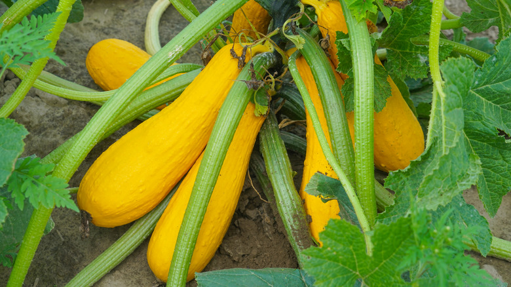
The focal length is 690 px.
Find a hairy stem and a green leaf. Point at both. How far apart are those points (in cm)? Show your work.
Hairy stem: pixel (455, 47), depth ≈ 70.6 cm
Green leaf: pixel (38, 185), depth ≈ 52.7 cm
Offset in the image plane ≈ 39.4 cm
Depth offset = 70.6 - 52.7 = 17.9 cm
Distance = √(offset in the image plane² + depth offset²) = √(39.4² + 17.9²) = 43.3 cm
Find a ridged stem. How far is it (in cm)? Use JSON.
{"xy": [212, 167], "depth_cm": 60.8}
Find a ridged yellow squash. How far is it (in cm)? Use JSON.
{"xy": [158, 149], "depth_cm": 66.6}
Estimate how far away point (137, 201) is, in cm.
67.0
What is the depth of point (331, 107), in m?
0.64
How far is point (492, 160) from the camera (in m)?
0.58
